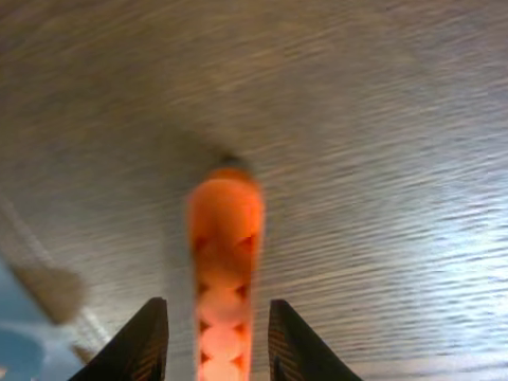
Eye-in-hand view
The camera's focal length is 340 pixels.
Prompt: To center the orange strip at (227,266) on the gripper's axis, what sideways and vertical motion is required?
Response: 0.004 m to the right; 0.014 m up

